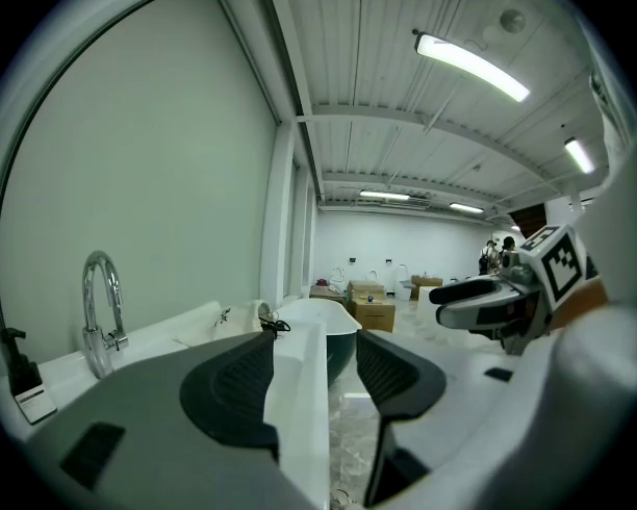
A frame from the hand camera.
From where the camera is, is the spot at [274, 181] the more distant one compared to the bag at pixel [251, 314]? yep
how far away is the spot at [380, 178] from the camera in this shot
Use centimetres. about 321.2 centimetres
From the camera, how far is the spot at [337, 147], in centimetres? about 241.8 centimetres
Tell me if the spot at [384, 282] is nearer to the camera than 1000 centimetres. yep
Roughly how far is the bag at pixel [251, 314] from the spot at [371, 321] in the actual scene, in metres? about 2.036 metres
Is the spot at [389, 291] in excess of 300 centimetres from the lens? yep
